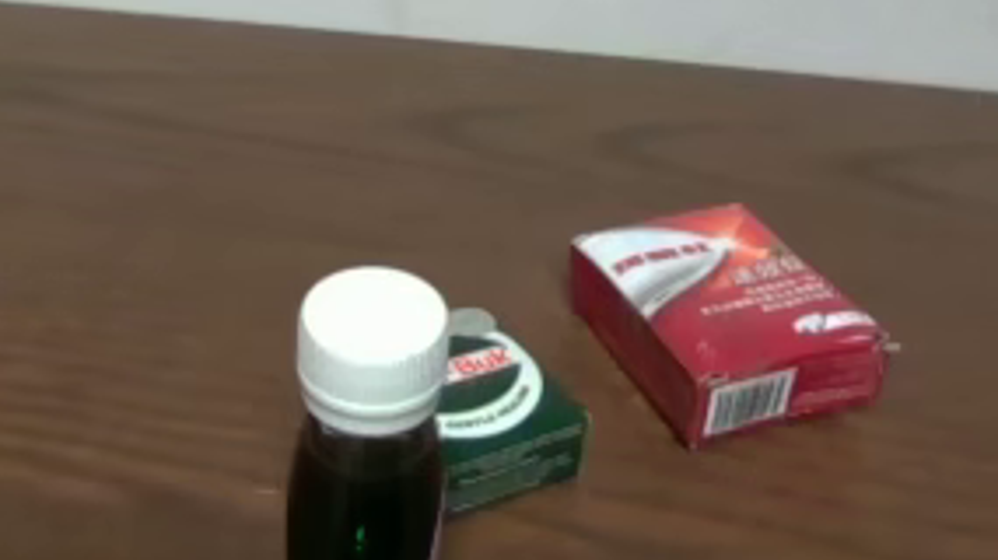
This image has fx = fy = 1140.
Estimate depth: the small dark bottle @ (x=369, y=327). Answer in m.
0.214 m or so.
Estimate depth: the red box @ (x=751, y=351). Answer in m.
0.349 m or so.
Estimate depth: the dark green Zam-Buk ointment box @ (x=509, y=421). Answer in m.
0.323 m or so.
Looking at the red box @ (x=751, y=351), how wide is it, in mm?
Best guess: 77 mm.
